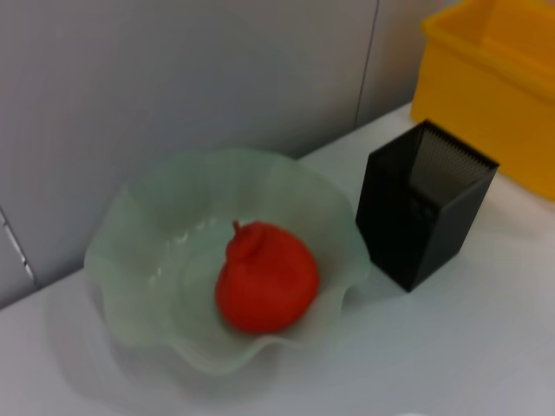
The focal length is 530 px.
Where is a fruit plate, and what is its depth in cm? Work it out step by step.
Pixel: (147, 251)
Opposite edges: (103, 305), (349, 206)
Span in the image = sqrt((349 - 103)**2 + (305 - 206)**2) = 265 px
Physical span ~ 21.6 cm
Distance from the camera = focal length * physical span / span in the image = 530 * 21.6 / 265 = 43.2 cm
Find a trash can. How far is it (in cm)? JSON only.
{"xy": [494, 78], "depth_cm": 49.5}
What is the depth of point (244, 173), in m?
0.487
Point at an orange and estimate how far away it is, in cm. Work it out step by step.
Pixel: (264, 277)
Opposite edges: (254, 333), (283, 230)
Span in the image = sqrt((283 - 254)**2 + (333 - 230)**2) = 107 px
Physical span ~ 8.4 cm
Distance from the camera = focal length * physical span / span in the image = 530 * 8.4 / 107 = 41.6 cm
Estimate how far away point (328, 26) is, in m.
0.512
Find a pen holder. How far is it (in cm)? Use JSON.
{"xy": [421, 204], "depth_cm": 38.7}
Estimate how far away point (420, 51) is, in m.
0.649
